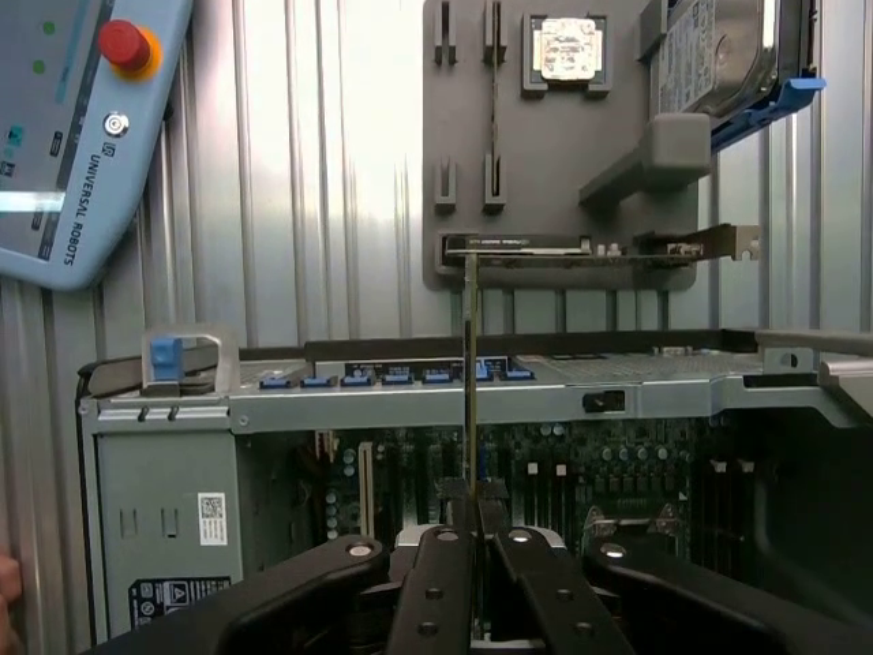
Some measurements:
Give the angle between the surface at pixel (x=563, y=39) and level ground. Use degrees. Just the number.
1
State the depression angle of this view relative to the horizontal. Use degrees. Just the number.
88
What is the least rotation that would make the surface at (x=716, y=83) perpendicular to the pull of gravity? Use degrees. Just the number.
89
